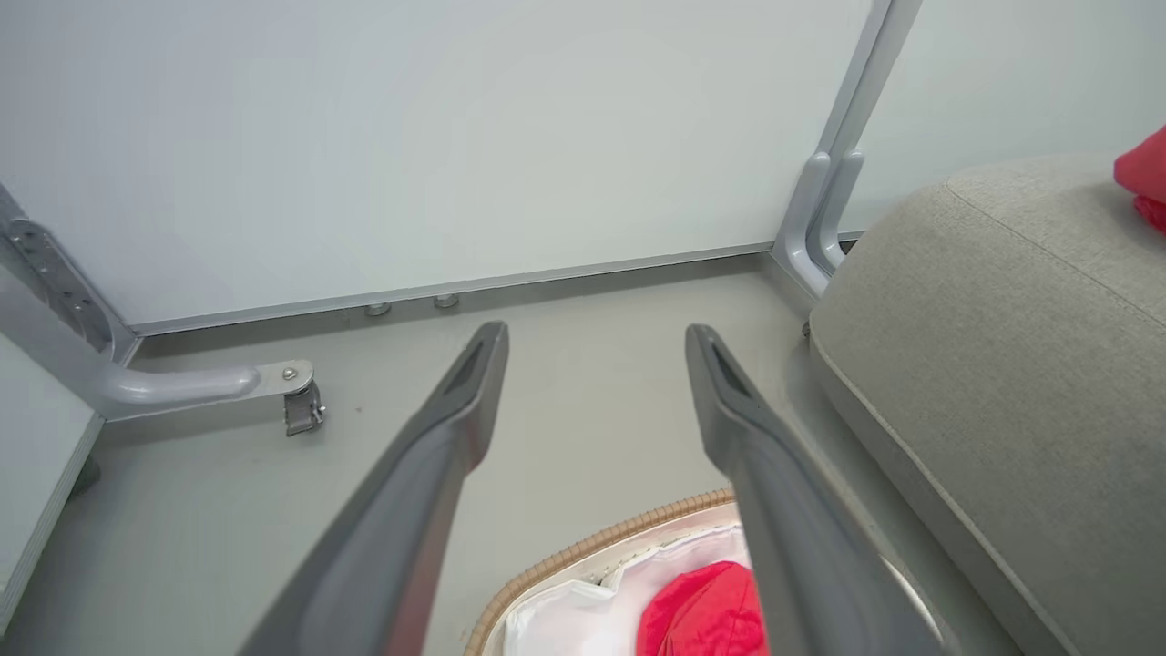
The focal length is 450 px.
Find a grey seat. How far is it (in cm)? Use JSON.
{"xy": [989, 317], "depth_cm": 34.9}
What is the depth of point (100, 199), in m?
0.426
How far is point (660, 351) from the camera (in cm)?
66.7
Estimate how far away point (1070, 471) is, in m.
0.301
